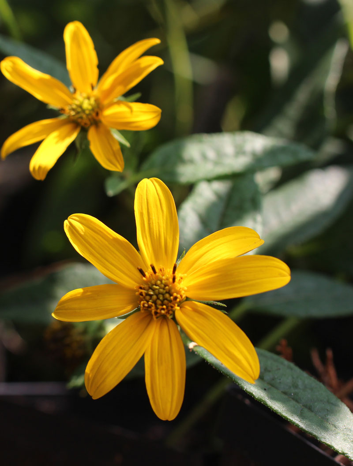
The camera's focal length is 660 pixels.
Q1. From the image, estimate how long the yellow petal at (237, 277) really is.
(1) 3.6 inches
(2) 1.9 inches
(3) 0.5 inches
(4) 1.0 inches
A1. (4)

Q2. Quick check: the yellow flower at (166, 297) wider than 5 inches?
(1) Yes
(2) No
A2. (2)

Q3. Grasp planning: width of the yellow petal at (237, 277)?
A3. 0.4 inches.

